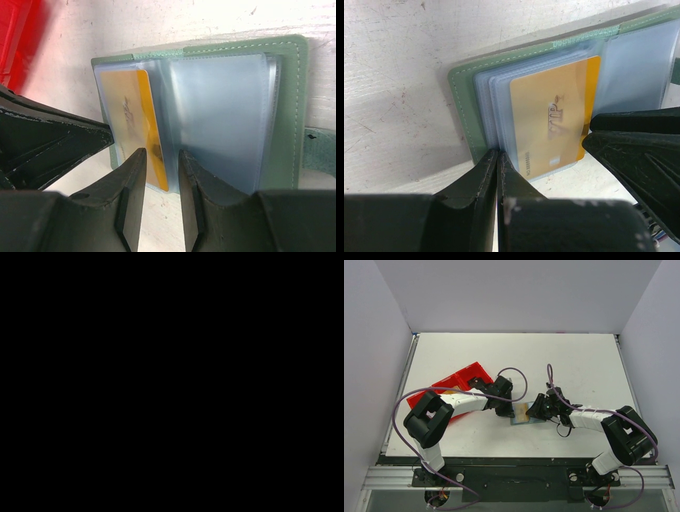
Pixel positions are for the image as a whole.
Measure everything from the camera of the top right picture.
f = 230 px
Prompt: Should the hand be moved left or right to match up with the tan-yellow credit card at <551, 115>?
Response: right

